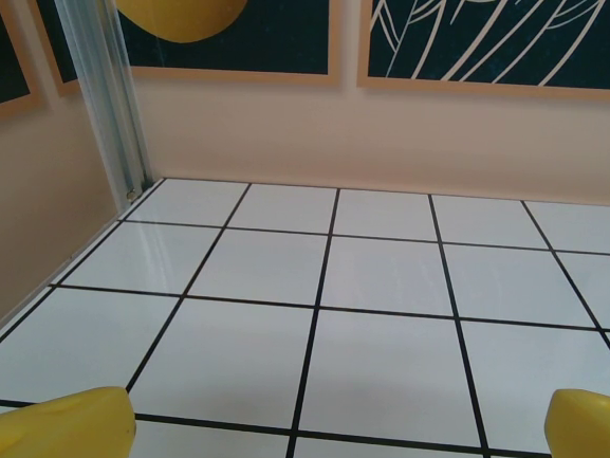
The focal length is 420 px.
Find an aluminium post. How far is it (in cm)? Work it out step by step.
Position in the image: (104, 94)
Endpoints: (86, 107), (133, 93)
Span in pixels = √((133 − 86)² + (107 − 93)²) = 49 px
Real span ≈ 5.1 cm
Depth = focal length × real span ÷ span in pixels = 420 × 5.1 ÷ 49 = 43.7 cm
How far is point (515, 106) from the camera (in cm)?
43.4
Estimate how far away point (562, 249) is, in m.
0.374
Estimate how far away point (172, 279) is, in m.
0.325
